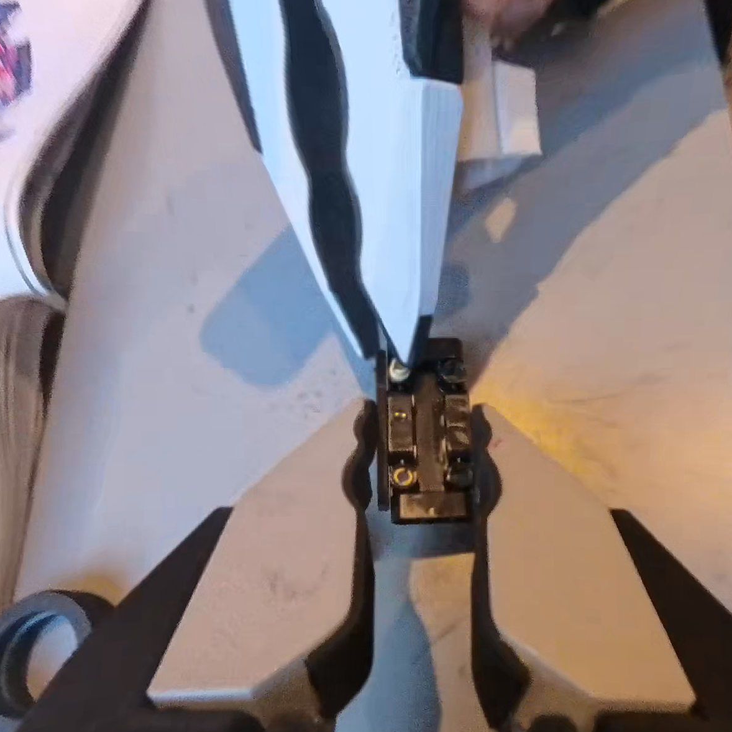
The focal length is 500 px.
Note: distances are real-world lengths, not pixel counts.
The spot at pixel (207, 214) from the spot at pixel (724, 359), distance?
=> 21.1 cm
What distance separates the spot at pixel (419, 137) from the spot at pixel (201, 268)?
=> 13.7 cm
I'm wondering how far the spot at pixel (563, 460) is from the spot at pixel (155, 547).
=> 14.0 cm
